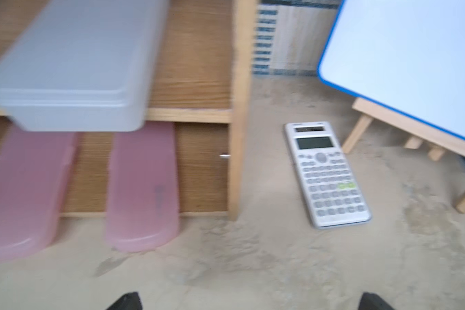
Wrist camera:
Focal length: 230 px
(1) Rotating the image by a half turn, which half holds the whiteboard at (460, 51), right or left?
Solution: left
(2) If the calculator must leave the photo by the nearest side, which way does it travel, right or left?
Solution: right
